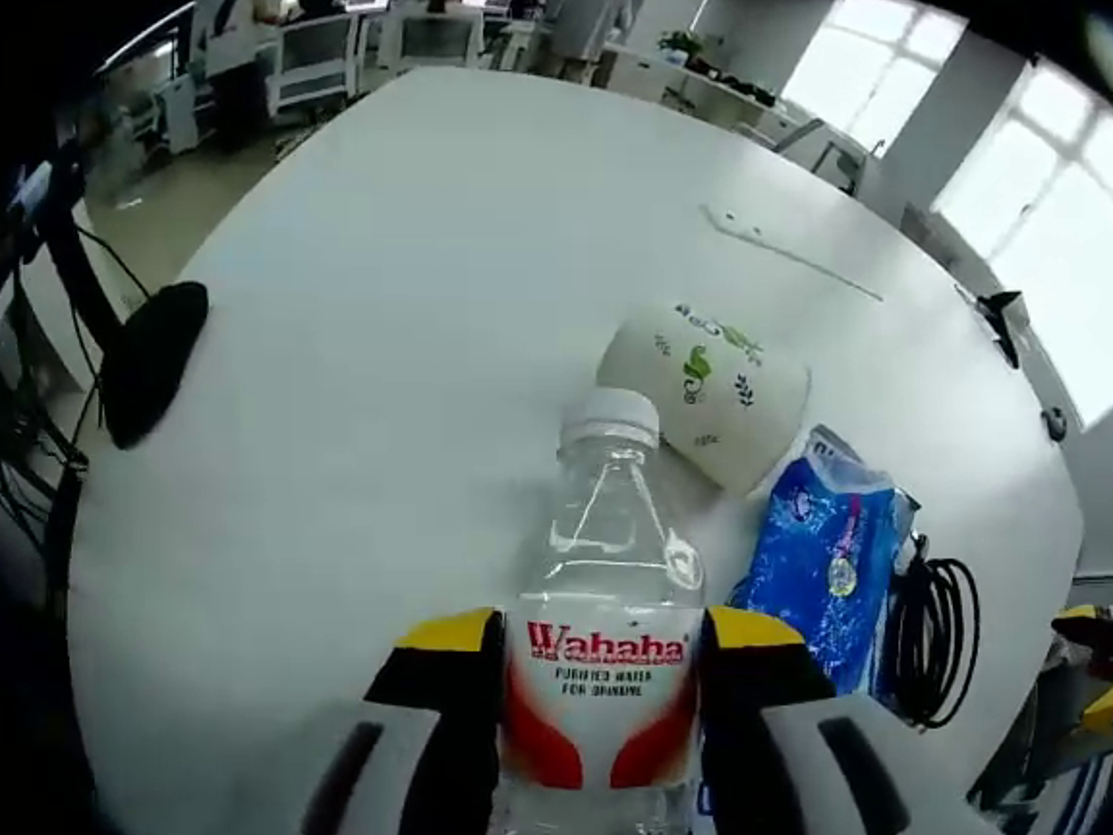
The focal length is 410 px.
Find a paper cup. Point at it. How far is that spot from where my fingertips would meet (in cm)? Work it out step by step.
Where the fingertips would meet: pixel (593, 591), depth ≈ 12.4 cm
Paper cup: pixel (702, 393), depth ≈ 15.5 cm
Ahead = object depth - fingertip depth = 15.5 - 12.4 = 3.1 cm
Right of the fingertips ≈ 4.2 cm
Down from the fingertips ≈ -6.6 cm
Distance = √(ahead² + right² + down²) = √(3.1² + 4.2² + (-6.6)²) = 8.4 cm
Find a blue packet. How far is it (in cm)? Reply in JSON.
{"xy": [831, 561], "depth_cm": 16.0}
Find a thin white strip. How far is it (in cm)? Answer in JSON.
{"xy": [793, 252], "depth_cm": 39.2}
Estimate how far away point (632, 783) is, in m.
0.073
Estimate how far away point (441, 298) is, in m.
0.205
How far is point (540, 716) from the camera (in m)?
0.073
